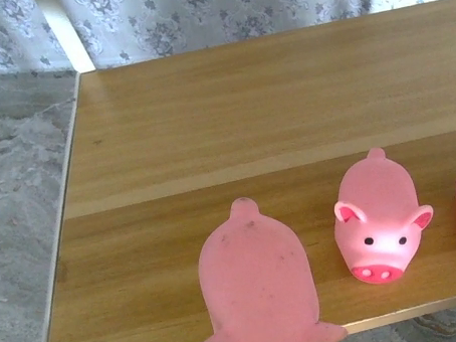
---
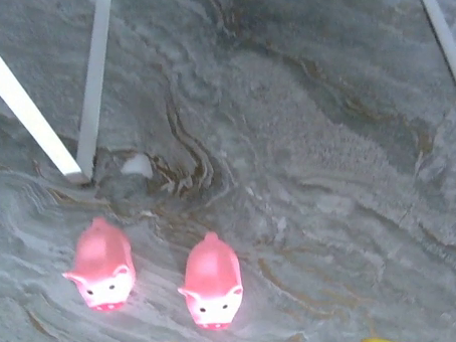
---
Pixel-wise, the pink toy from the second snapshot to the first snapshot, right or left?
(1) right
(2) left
(1)
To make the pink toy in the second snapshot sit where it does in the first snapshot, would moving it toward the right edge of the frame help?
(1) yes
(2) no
(1)
